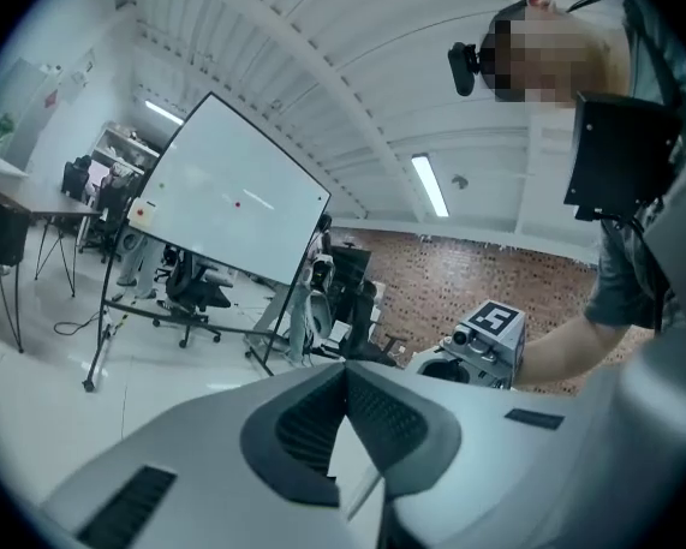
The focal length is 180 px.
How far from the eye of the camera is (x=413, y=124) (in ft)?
6.893

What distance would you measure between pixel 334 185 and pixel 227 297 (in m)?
3.894

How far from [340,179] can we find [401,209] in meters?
1.893

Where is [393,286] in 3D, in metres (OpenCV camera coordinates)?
(1.224, 0.297, 4.308)

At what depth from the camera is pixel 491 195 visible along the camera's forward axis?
266.6 centimetres

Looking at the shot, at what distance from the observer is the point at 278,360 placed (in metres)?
2.333

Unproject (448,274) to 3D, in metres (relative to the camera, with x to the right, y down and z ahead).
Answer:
(2.288, 0.015, 3.594)

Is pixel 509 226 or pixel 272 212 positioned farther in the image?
pixel 509 226

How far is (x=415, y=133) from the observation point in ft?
7.439

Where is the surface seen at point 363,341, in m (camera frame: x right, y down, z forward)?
(0.259, 0.869, 2.260)

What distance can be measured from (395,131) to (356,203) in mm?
3029

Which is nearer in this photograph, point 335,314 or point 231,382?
point 231,382

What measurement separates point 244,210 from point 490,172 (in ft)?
11.721

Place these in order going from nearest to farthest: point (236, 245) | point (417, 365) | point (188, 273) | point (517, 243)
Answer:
point (417, 365) < point (236, 245) < point (188, 273) < point (517, 243)

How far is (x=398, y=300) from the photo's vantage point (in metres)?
4.133

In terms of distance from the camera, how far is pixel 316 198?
6.088 ft

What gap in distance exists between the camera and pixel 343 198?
502.4cm

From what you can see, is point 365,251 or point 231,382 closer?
point 231,382

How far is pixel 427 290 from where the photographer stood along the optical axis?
3.794 metres

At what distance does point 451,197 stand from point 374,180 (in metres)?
1.804

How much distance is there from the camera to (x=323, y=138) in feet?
10.241

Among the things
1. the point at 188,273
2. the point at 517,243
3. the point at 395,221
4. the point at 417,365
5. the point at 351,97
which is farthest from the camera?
the point at 395,221

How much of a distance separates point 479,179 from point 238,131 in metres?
3.585
